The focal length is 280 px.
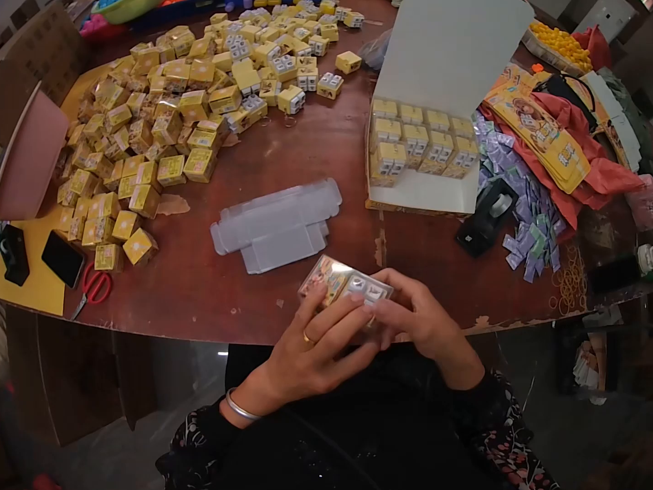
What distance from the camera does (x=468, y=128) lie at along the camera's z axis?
1.505 ft

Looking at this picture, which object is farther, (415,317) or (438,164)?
(438,164)

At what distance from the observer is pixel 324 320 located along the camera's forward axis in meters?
0.250

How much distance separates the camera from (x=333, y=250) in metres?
0.451

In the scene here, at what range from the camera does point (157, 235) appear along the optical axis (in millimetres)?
439

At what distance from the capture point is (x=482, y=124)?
53.4cm

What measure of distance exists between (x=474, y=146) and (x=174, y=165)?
1.806 feet

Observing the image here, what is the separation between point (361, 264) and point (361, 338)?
0.183 m

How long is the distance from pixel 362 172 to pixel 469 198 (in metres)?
0.211

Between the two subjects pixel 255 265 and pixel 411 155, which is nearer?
pixel 255 265

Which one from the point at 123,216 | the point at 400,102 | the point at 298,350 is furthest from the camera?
the point at 400,102

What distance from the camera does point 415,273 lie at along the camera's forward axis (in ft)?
1.526

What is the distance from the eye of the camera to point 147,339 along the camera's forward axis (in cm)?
83.1

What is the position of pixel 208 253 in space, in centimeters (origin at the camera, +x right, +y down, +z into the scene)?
(-19.6, 1.3, 43.7)

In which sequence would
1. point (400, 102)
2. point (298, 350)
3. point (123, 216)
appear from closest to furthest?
point (298, 350) < point (123, 216) < point (400, 102)

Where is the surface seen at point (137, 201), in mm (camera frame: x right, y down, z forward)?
(-324, -77, 398)

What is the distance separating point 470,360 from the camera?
0.271 meters

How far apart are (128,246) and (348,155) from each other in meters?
0.434

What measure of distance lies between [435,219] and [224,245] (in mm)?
375

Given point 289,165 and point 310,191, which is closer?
point 310,191

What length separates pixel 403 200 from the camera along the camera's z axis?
0.477 metres

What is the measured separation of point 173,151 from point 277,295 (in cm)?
34.3

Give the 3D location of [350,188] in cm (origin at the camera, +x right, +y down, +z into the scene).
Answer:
(4.3, -10.0, 49.1)
